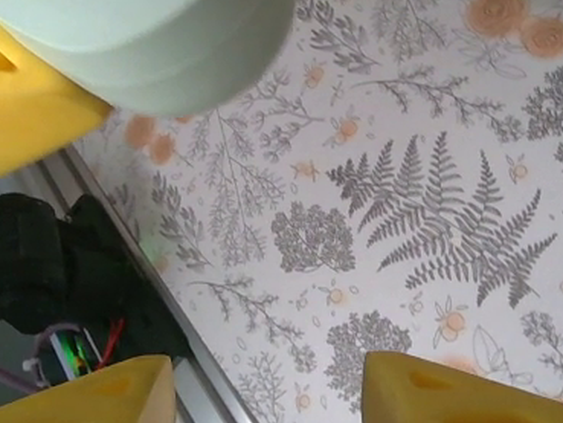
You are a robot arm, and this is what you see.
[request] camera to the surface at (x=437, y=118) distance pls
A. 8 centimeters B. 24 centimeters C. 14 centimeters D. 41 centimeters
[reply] D
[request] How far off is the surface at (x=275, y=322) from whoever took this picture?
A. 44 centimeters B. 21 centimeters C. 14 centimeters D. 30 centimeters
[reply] A
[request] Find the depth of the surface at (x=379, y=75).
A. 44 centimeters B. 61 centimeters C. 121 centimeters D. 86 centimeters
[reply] A
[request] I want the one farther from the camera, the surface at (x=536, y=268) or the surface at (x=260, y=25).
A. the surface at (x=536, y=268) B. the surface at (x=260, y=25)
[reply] A
